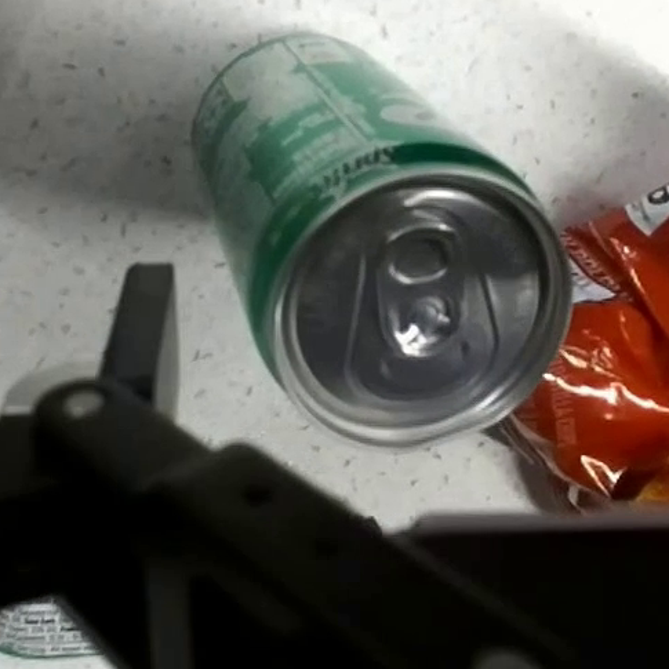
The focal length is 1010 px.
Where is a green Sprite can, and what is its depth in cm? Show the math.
Position in the image: (393, 246)
Endpoints: (236, 281), (523, 184)
Size in pixels = sqrt((523 - 236)**2 + (281 - 184)**2) = 303 px
Actual size ~ 5.2 cm
Depth = focal length * actual size / size in pixels = 1010 * 5.2 / 303 = 17.3 cm
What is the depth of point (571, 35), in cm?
27.2
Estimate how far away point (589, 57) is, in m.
0.276
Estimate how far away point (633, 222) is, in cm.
26.5
